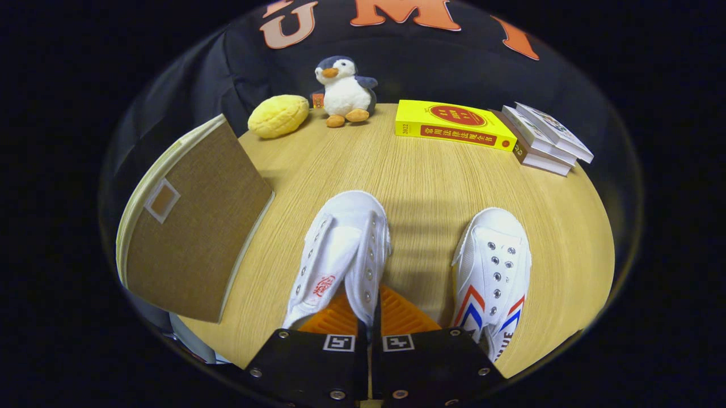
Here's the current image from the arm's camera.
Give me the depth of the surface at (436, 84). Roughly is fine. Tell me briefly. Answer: 452 mm, roughly.
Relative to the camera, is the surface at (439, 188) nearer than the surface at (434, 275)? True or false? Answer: false
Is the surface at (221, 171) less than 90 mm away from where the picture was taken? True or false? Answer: false
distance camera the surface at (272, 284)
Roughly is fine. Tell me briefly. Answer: 180 mm or so.
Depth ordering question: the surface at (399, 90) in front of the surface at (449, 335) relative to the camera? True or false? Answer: false
